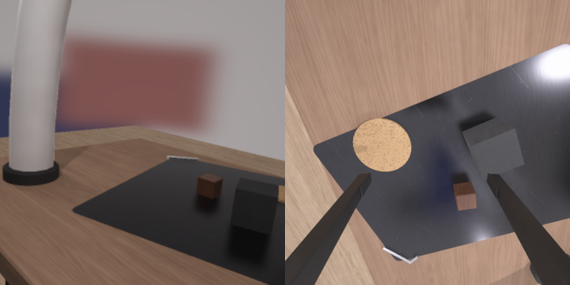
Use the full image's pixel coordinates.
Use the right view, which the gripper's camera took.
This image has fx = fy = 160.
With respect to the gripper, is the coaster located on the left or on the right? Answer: Left.
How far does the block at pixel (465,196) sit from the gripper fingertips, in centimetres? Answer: About 14.4 cm straight-line.
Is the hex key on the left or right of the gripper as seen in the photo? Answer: I'd say left.
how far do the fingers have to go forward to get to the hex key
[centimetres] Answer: 12.0 cm along the approach axis.
